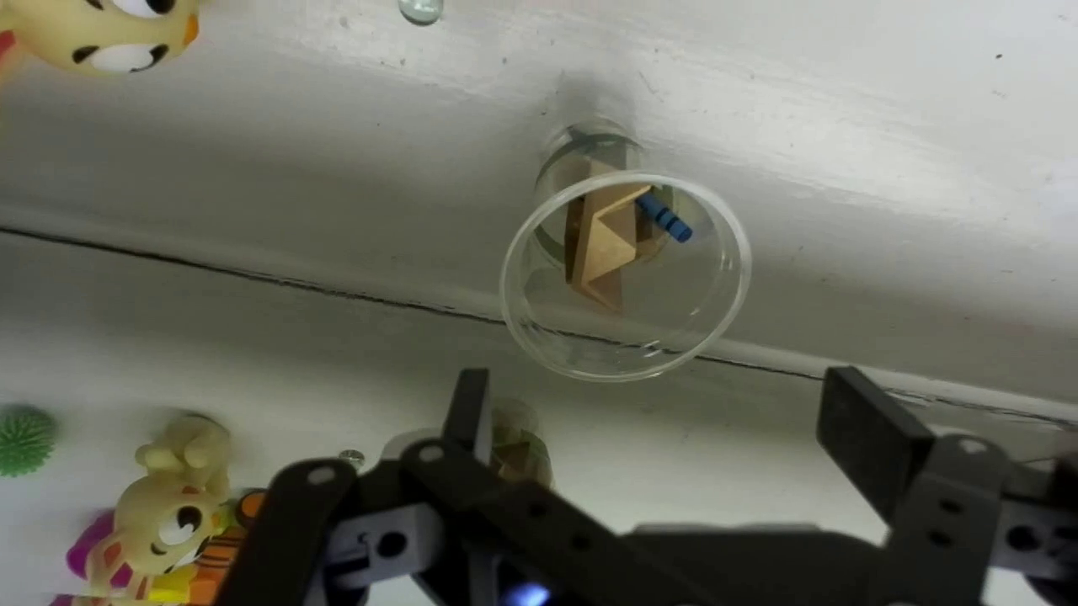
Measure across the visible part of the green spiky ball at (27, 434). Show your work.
Physical span ≈ 4.2 cm
Opposite edges: (27, 407), (27, 473)
Apparent span = 473 − 407 = 66 px
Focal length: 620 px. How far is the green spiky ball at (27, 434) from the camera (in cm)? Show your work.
Distance = focal length × physical span / apparent span = 620 × 4.2 / 66 = 39.5 cm
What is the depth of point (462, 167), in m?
0.318
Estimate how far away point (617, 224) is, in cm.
25.5
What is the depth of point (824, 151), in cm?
32.4
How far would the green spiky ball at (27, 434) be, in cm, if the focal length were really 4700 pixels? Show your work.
Distance = focal length × physical span / apparent span = 4700 × 4.2 / 66 = 299.1 cm
